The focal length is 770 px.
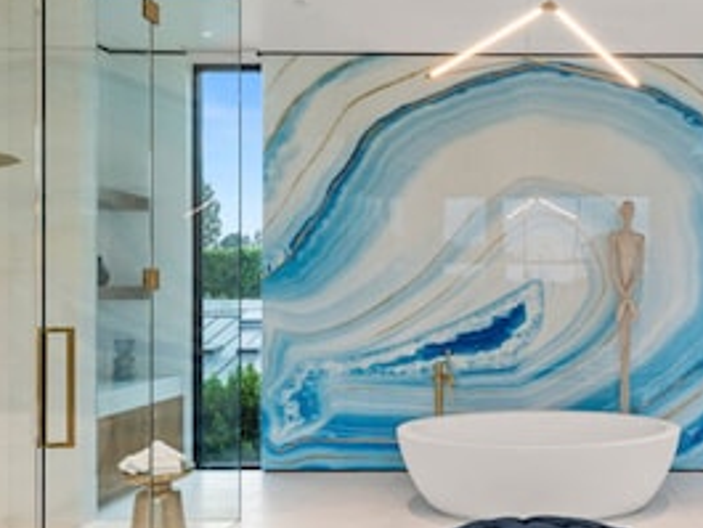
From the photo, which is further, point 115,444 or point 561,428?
point 561,428

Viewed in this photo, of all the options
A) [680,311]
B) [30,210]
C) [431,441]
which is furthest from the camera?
[680,311]

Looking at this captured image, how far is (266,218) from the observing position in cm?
554

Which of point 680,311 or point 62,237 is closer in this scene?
point 62,237

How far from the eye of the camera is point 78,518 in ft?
10.6

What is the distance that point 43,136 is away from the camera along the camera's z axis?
10.0 feet

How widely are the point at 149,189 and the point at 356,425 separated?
229cm

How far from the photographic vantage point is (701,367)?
187 inches

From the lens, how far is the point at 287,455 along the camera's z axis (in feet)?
17.8

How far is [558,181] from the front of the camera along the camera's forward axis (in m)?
5.06

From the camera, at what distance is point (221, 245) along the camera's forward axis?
4.51 m

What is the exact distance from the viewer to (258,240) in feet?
18.3

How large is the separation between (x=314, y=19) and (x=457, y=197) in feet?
4.50

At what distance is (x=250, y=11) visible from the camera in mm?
4874

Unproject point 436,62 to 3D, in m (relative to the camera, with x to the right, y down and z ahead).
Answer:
(0.60, -1.34, 5.34)

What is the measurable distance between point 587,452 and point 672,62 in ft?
9.02

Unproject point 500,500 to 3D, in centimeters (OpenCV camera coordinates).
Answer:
(76, 122, 385)

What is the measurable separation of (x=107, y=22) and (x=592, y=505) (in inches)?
121

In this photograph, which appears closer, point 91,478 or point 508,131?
point 91,478

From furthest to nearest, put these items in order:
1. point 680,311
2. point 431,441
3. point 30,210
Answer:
1. point 680,311
2. point 431,441
3. point 30,210

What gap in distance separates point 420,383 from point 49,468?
263 cm

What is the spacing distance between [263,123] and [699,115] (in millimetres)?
2910

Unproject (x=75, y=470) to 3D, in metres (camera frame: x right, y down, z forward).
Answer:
(-1.01, 0.80, 3.23)
